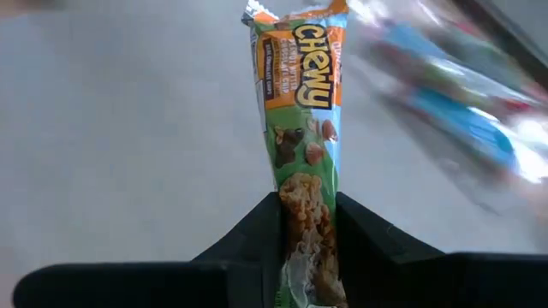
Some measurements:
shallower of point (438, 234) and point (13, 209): point (13, 209)
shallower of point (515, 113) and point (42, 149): point (42, 149)
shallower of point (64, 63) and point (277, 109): point (277, 109)
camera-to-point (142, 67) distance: 229 mm
